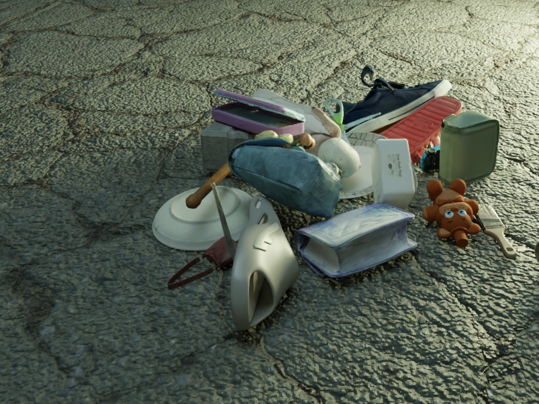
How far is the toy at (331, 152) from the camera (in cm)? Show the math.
Edge pixels: (311, 110), (361, 166)
Actual size parallel to the image plane ≈ 13.3 cm
Size in pixels = √((361 - 311)² + (166 - 110)²) = 75 px
Focal length ≈ 620 px
Distance = focal length · actual size / size in pixels = 620 · 13.3 / 75 = 109.9 cm
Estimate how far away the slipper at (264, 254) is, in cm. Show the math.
Edge pixels: (263, 196), (239, 329)
Actual size parallel to the image plane ≈ 19.5 cm
Size in pixels = √((263 - 239)² + (329 - 196)²) = 135 px
Distance = focal length · actual size / size in pixels = 620 · 19.5 / 135 = 89.6 cm
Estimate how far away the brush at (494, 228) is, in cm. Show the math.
Edge pixels: (480, 203), (514, 259)
Actual size parallel to the image plane ≈ 10.7 cm
Size in pixels = √((514 - 480)² + (259 - 203)²) = 66 px
Distance = focal length · actual size / size in pixels = 620 · 10.7 / 66 = 100.5 cm
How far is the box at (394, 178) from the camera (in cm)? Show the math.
Edge pixels: (394, 139), (395, 207)
Actual size parallel to the image plane ≈ 11.6 cm
Size in pixels = √((395 - 394)² + (207 - 139)²) = 68 px
Distance = focal length · actual size / size in pixels = 620 · 11.6 / 68 = 105.8 cm
